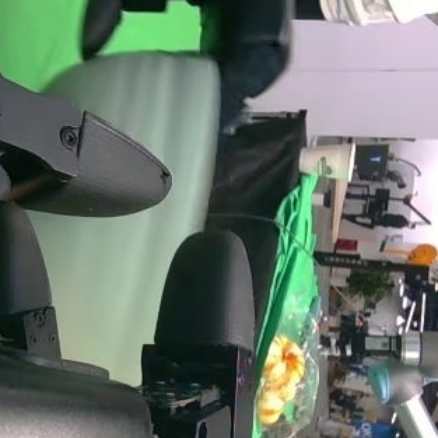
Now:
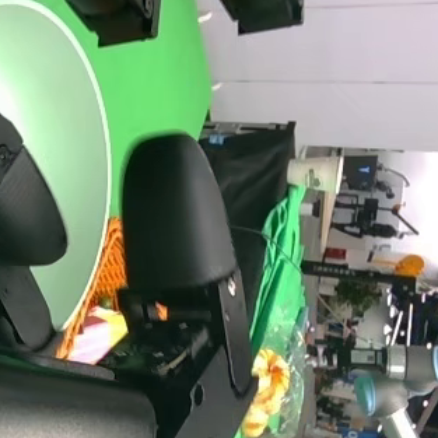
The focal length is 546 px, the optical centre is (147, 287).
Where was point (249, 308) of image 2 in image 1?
[263, 295]
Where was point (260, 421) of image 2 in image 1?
[276, 408]
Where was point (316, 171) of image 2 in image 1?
[329, 159]
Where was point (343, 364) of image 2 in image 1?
[357, 351]
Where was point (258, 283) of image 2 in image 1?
[271, 270]
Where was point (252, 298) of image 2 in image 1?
[266, 286]
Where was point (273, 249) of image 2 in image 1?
[286, 237]
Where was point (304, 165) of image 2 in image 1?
[316, 153]
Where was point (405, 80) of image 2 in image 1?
[416, 67]
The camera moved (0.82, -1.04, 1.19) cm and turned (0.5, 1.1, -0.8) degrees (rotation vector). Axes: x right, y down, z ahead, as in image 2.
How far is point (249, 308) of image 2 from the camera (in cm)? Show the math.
In image 1: (263, 295)
Lens distortion: small
Without the rotation = (263, 295) rotated by (-0.5, -1.1, 0.8) degrees = (252, 301)
Disparity in y = 301 − 308 = -7 px, too small to triangulate
Depth ≈ 101.0 cm
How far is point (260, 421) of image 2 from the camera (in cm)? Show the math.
In image 1: (276, 408)
Lens distortion: small
Without the rotation = (276, 408) rotated by (-0.5, -1.1, 0.8) degrees = (263, 414)
Disparity in y = 414 − 421 = -7 px, too small to triangulate
Depth ≈ 100.5 cm
